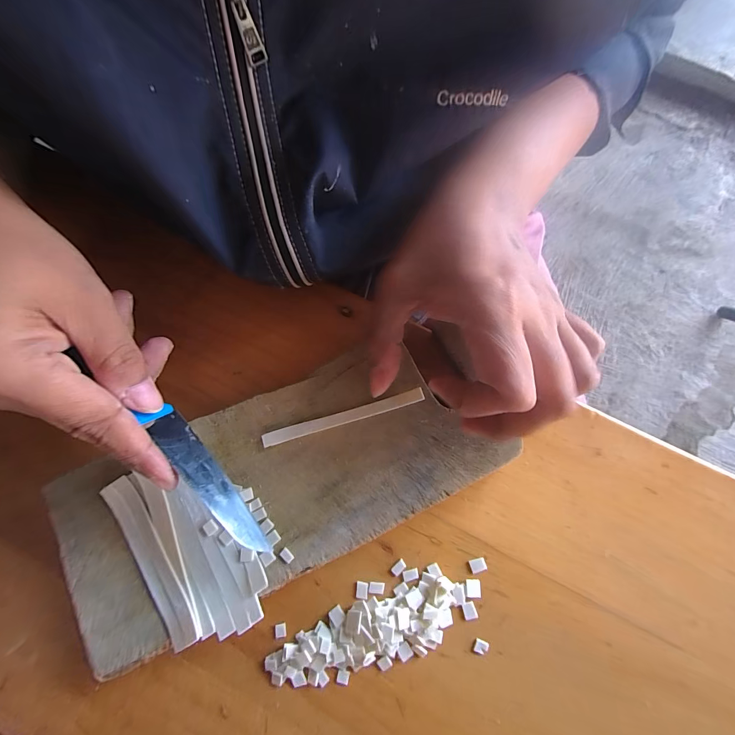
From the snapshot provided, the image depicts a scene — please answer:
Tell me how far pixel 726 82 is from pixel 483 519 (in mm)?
1655

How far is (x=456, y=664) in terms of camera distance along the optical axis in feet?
0.605

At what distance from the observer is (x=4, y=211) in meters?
0.141

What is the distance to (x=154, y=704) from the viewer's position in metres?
0.183

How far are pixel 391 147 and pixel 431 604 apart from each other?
9.42 inches

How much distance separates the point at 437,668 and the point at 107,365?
0.734 ft

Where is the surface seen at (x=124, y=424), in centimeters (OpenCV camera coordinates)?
(-10.6, 2.5, 15.0)

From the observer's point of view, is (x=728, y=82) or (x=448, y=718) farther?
(x=728, y=82)

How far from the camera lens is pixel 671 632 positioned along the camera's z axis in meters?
0.186

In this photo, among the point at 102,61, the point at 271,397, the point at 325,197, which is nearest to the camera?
the point at 102,61

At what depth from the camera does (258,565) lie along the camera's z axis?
0.596 feet

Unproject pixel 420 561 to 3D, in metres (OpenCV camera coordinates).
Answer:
(0.030, 0.109, 0.195)

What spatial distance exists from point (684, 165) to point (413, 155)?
1.401 metres

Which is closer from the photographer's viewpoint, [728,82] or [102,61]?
[102,61]

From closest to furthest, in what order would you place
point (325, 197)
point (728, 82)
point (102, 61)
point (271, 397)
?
1. point (102, 61)
2. point (325, 197)
3. point (271, 397)
4. point (728, 82)

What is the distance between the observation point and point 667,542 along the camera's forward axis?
7.63 inches

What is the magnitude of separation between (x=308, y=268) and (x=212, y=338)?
0.278 feet

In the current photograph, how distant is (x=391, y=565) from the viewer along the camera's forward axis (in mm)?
195

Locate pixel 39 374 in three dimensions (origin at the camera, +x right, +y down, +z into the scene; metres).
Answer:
(-0.124, 0.003, 0.130)

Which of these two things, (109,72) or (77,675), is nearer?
(109,72)

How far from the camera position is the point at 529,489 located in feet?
0.663

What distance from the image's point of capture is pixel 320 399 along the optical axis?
0.200 meters

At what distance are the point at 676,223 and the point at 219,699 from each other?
1.465m
